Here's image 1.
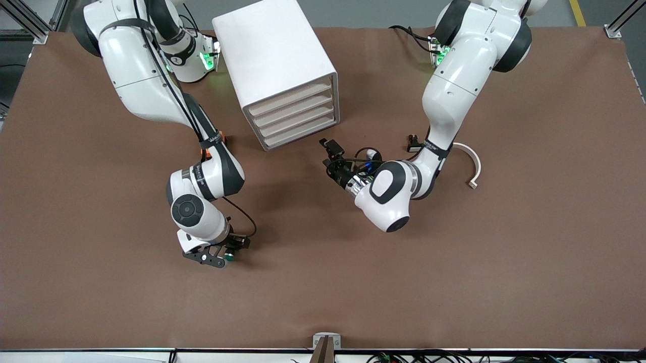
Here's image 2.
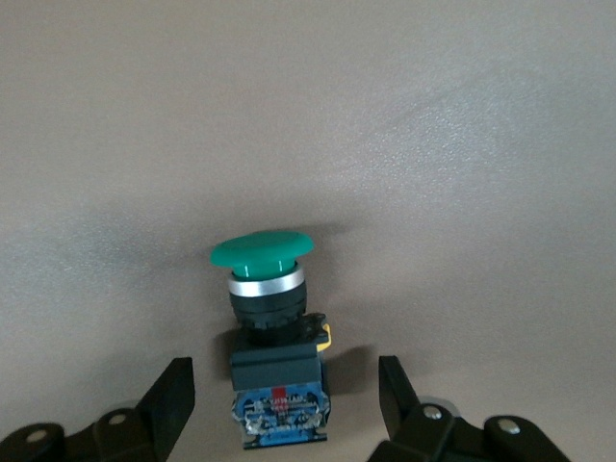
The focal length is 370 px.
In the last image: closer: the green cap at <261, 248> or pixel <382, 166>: the green cap at <261, 248>
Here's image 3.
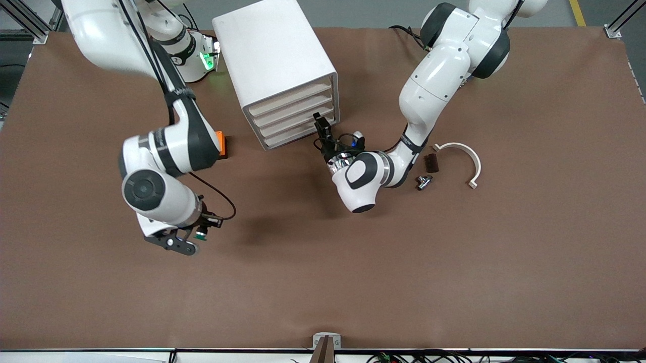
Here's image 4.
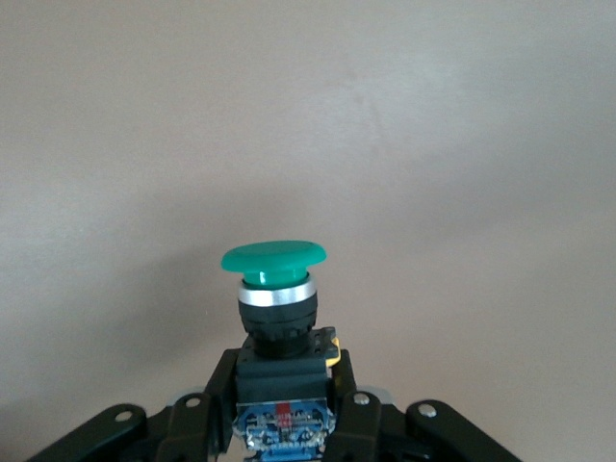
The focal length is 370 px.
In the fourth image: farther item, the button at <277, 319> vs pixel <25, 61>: pixel <25, 61>
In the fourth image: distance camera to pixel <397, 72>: 31.6 cm
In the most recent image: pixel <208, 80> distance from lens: 30.3 cm
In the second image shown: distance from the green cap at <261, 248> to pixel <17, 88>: 12.0 cm
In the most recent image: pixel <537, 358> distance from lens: 38.3 cm
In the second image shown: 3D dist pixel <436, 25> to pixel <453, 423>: 14.4 cm
